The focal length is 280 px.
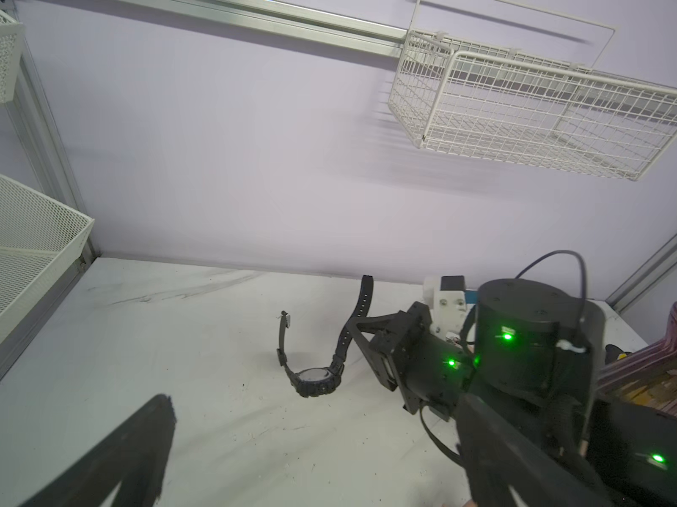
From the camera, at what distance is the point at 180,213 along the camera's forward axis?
1.668 ft

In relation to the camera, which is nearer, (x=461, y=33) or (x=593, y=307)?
(x=593, y=307)

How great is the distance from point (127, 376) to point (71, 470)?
395mm

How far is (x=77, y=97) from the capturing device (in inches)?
15.14

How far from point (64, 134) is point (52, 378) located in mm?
339

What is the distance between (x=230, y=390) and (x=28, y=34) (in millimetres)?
514

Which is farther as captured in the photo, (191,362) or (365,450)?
(191,362)

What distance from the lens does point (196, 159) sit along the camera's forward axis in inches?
17.93

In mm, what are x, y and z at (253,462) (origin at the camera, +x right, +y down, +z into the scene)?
(-101, 231, 332)

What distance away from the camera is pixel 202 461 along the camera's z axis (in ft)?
1.054

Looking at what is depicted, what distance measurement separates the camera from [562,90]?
1.395 ft

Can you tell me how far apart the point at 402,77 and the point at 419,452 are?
0.457 meters

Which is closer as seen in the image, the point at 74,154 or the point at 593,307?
the point at 593,307

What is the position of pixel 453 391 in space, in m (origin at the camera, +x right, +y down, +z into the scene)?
(0.093, 0.105, 0.242)

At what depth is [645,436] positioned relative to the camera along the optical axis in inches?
7.51

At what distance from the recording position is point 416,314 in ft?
0.937

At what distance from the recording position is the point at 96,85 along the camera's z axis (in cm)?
37.8

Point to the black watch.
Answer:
[316,380]
